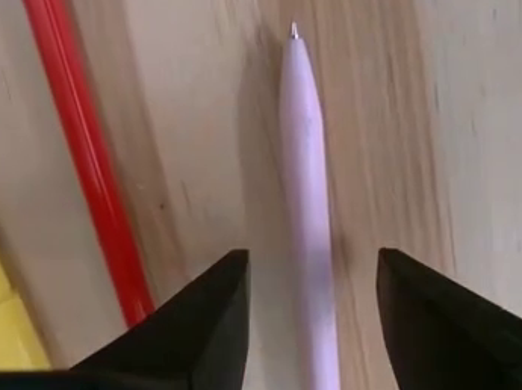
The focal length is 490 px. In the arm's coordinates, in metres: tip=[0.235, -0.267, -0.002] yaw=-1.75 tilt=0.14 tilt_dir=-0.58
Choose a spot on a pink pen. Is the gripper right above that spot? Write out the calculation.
Pink pen: pixel (309, 200)
Going straight down, the gripper lands at: (319, 265)
Error right in the picture ≈ -0.003 m
Error up in the picture ≈ 0.016 m
Picture right, in the arm's axes = (cos(yaw), sin(yaw)) = (cos(-1.75), sin(-1.75)) = (-0.178, -0.984)
Picture up, in the arm's axes = (-sin(yaw), cos(yaw)) = (0.984, -0.178)
Move = error right × picture right + error up × picture up = -0.003 × (-0.178, -0.984) + 0.016 × (0.984, -0.178) = (0.016, 0.000) m
Goal = tip + move = (0.235, -0.267) + (0.016, 0.000) = (0.251, -0.267) m
Distance to move = √(0.016² + 0.000²) = 0.016 m
Lined up (within 0.02 m)? 0.016 < 0.02, so yes
